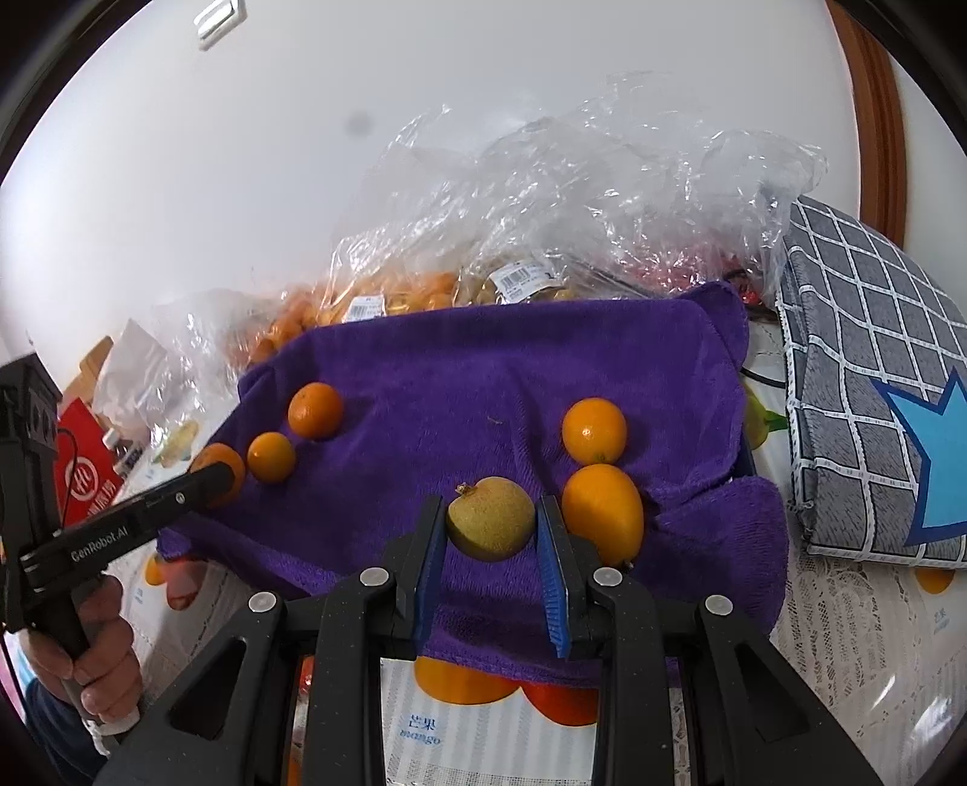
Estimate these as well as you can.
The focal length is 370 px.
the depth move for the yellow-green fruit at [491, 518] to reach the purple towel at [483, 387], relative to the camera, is farther
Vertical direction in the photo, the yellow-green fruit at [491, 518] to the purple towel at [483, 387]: up.
